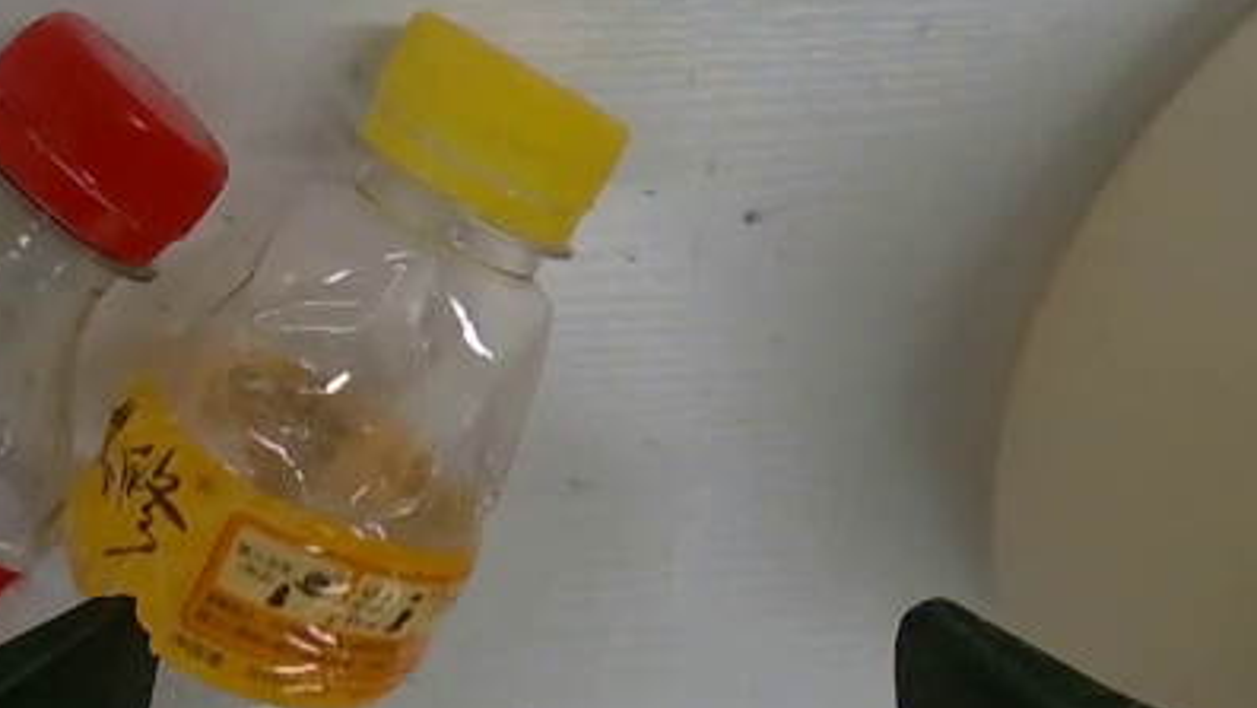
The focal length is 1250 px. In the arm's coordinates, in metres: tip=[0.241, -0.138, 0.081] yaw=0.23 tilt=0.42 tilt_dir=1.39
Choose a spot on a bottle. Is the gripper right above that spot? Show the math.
Bottle: at (287, 493)
Where the gripper would land: (480, 471)
Gap right in the picture ~ -0.027 m
Gap up in the picture ~ 0.008 m
Picture right, in the arm's axes = (cos(yaw), sin(yaw)) = (cos(0.23), sin(0.23)) = (0.974, 0.228)
Picture up, in the arm's axes = (-sin(yaw), cos(yaw)) = (-0.228, 0.974)
Move = gap right * picture right + gap up * picture up = -0.027 * (0.974, 0.228) + 0.008 * (-0.228, 0.974) = (-0.028, 0.002) m
Target = tip + move = (0.241, -0.138) + (-0.028, 0.002) = (0.213, -0.136) m
Length of the move = sqrt((-0.028)**2 + 0.002**2) = 0.028 m
Lined up (within 0.02 m)? 0.028 >= 0.02, so no
